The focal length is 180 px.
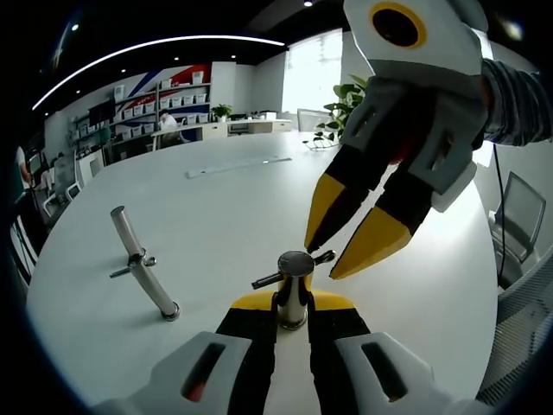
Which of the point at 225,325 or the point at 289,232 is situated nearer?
the point at 225,325

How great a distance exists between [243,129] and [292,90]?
148.7 cm

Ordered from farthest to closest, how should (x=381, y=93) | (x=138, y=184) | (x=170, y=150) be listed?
(x=170, y=150)
(x=138, y=184)
(x=381, y=93)

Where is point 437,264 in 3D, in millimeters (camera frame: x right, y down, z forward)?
(193, 69, 170)

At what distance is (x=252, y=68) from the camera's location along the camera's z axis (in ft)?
14.190

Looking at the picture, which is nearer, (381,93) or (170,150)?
(381,93)

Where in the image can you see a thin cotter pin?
(276, 277)

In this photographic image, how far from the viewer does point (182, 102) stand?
3636 millimetres

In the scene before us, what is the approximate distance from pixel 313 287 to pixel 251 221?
0.404ft

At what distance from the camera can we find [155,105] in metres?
3.207

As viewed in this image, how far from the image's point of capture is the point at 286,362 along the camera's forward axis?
0.093 m

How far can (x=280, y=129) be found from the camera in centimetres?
311.9

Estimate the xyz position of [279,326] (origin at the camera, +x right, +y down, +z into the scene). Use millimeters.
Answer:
(-7, 87, 119)

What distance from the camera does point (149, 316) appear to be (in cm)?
10.3

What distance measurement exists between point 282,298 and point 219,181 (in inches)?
12.22

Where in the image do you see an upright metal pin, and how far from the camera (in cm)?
[295,290], 9.4 cm

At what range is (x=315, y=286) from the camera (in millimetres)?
154

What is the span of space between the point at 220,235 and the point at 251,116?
386.2 centimetres

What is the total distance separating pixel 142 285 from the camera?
86mm
